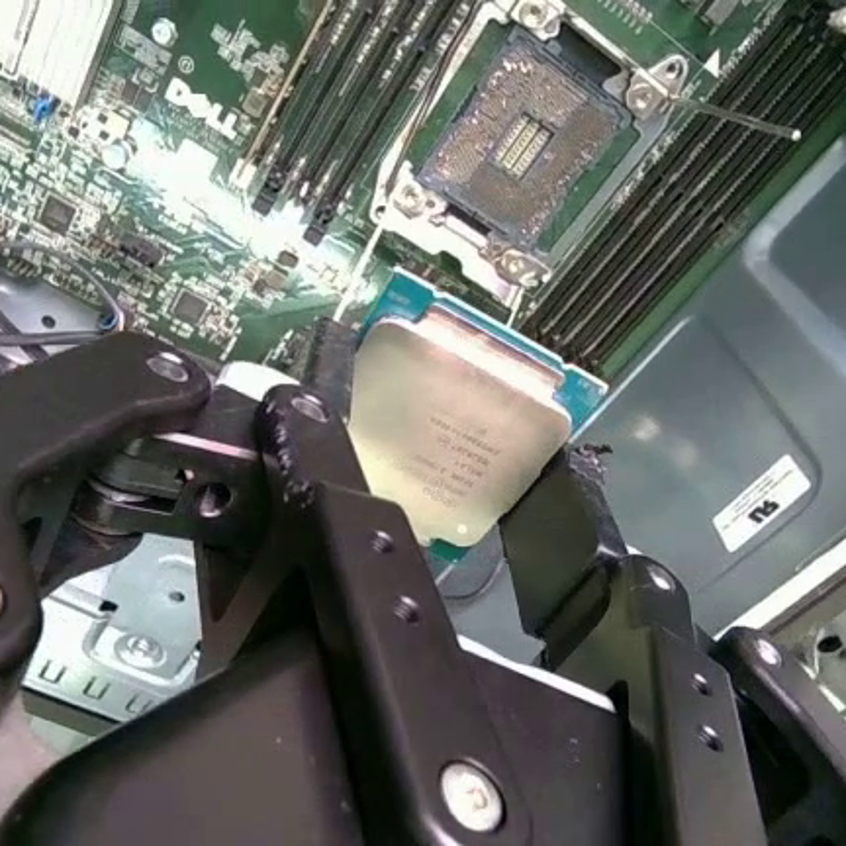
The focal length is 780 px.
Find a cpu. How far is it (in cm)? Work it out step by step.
Position in the image: (457, 445)
Edges: (353, 358), (534, 479)
Size in the image = sqrt((534 - 353)^2 + (479 - 358)^2) = 218 px
True size ≈ 4.3 cm
Depth = focal length * true size / size in the image = 780 * 4.3 / 218 = 15.4 cm
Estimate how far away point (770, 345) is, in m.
0.25
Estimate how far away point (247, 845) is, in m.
0.06
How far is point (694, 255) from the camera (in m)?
0.29
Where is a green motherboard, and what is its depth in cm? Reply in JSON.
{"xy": [140, 218], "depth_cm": 29.0}
